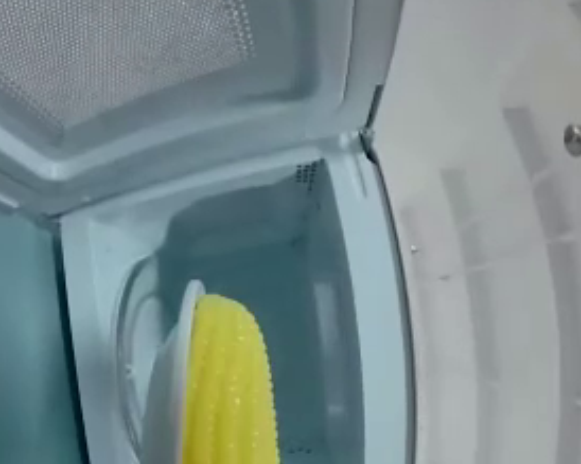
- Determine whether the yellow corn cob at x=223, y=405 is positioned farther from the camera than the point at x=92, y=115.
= No
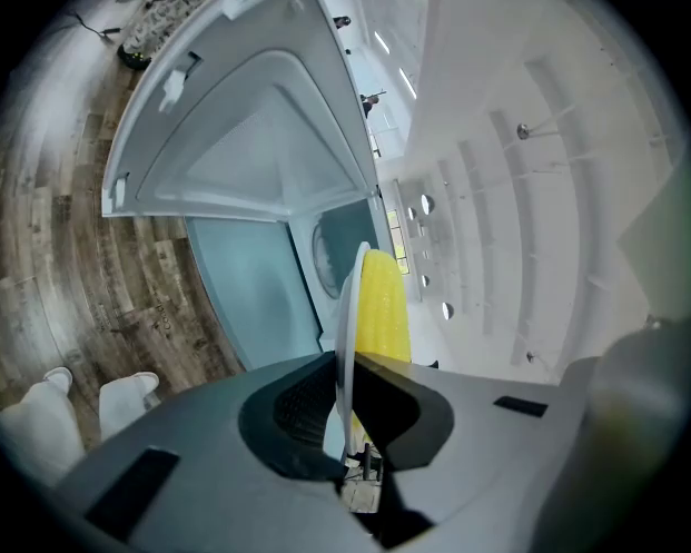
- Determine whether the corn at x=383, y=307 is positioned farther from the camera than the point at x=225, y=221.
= No
